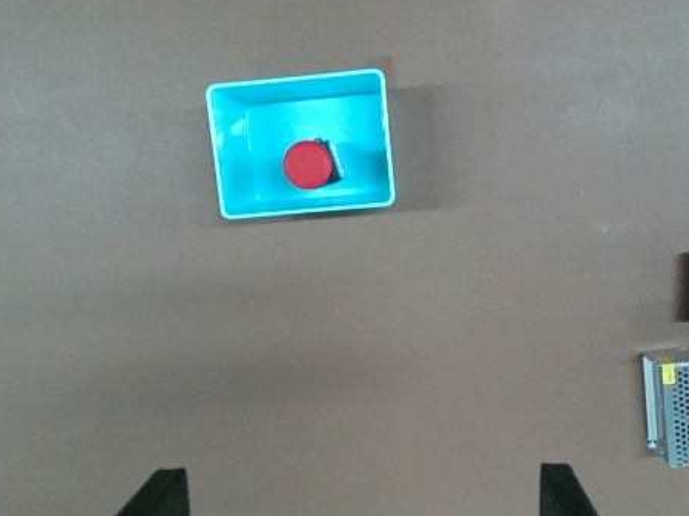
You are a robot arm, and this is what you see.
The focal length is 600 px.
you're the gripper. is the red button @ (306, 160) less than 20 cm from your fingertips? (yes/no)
no
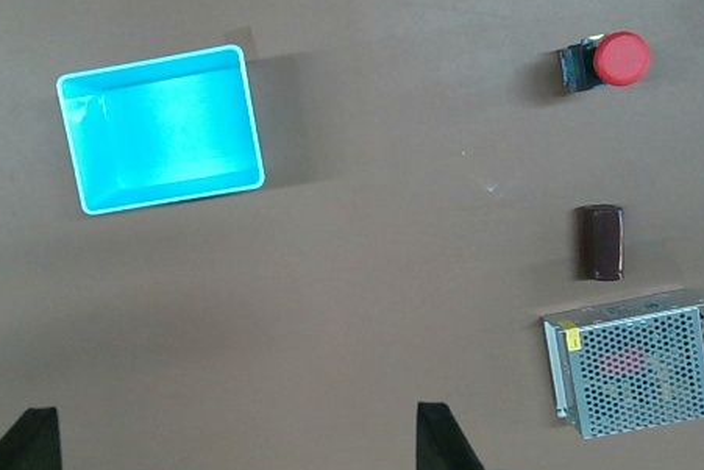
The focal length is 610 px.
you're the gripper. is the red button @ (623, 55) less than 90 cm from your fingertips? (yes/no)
yes
